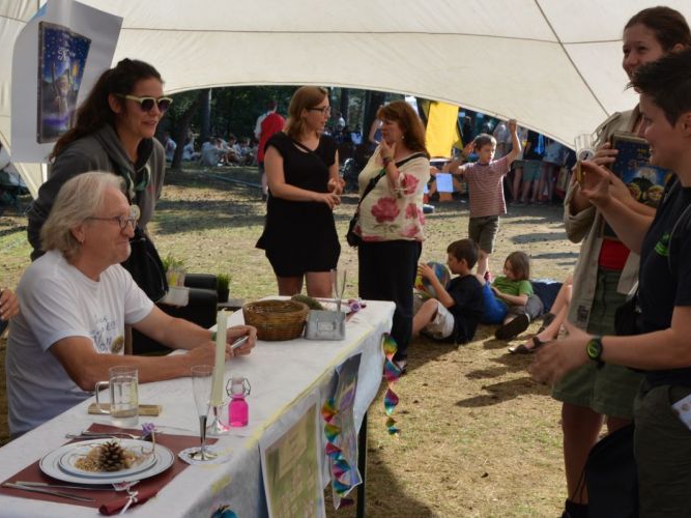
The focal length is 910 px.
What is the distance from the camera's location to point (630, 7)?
5.98m

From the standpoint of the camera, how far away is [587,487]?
2.49 metres

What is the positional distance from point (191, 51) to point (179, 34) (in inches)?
6.6

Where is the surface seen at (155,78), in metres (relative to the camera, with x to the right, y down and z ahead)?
(-0.78, -0.75, 3.73)

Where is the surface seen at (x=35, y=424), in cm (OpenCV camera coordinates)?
(-96, 51, 279)

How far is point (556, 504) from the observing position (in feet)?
13.3

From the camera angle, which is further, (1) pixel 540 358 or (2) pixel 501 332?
(2) pixel 501 332

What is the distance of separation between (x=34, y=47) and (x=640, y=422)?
12.3 ft

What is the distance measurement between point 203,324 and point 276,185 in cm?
128

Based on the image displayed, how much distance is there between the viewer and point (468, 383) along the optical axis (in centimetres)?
597

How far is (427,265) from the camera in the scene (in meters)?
7.14

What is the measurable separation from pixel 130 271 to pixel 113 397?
1557 mm

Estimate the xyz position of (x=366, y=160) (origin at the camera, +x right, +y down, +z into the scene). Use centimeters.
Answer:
(44, -211, 1946)

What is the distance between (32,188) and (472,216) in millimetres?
4123

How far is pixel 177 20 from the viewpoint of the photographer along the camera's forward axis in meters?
7.02

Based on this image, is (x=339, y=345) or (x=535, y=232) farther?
(x=535, y=232)

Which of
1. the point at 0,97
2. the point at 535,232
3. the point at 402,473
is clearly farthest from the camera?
the point at 535,232

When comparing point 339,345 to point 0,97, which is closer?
point 339,345

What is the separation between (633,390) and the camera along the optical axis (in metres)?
2.95

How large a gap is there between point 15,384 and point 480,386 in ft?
12.0

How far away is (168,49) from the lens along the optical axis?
7.20 m

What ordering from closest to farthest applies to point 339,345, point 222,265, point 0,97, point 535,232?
1. point 339,345
2. point 0,97
3. point 222,265
4. point 535,232

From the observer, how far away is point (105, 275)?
294 cm
